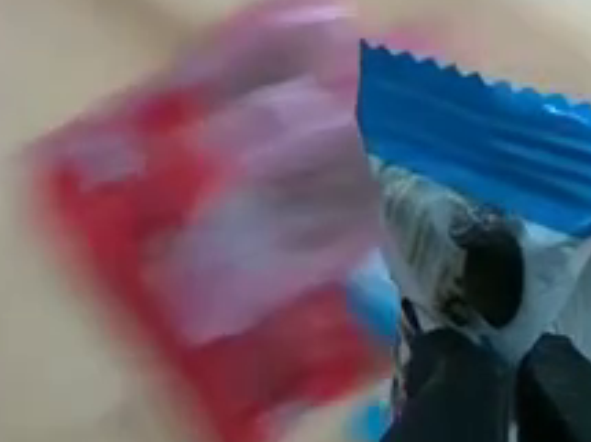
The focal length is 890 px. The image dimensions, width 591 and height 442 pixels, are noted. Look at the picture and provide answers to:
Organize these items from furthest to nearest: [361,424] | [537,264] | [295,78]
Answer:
[295,78]
[361,424]
[537,264]

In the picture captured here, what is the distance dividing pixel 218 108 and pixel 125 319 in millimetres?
71

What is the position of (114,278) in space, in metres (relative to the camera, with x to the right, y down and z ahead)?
(-0.053, 0.017, 0.279)

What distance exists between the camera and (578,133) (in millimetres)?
103

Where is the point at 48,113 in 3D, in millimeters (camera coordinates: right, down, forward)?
(-78, -34, 306)

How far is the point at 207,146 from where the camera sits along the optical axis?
28.2 cm

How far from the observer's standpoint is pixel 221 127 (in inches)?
11.20

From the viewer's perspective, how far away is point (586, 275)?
0.107 metres

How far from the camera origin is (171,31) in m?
0.311

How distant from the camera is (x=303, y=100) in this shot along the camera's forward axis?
0.286 m

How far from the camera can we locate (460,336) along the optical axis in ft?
0.350

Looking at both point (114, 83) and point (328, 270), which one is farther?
point (114, 83)

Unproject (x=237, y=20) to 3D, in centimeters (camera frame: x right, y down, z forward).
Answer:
(-1.8, -6.7, 30.8)

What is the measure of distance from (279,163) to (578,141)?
17.9cm

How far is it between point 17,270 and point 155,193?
4.8 centimetres

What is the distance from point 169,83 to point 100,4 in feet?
0.141

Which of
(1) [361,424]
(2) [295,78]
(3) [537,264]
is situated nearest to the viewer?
(3) [537,264]

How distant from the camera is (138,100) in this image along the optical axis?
11.82 inches

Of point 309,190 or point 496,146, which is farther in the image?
point 309,190

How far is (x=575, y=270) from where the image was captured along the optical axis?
0.342 ft

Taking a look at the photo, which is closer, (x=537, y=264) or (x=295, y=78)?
(x=537, y=264)

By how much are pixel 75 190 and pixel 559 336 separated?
21.2cm

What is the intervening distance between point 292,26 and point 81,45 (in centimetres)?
7.1
